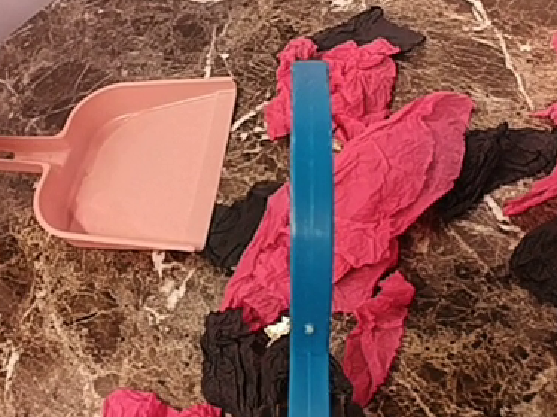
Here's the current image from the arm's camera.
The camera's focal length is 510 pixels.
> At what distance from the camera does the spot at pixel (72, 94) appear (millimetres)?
Approximately 443 millimetres
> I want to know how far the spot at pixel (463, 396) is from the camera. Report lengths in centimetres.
Approximately 22 centimetres
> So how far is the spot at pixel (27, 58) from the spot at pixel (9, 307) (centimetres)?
Approximately 32 centimetres
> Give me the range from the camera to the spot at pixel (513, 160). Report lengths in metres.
Approximately 0.27 metres
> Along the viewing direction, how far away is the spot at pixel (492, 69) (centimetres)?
Approximately 32 centimetres
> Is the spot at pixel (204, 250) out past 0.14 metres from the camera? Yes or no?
Yes
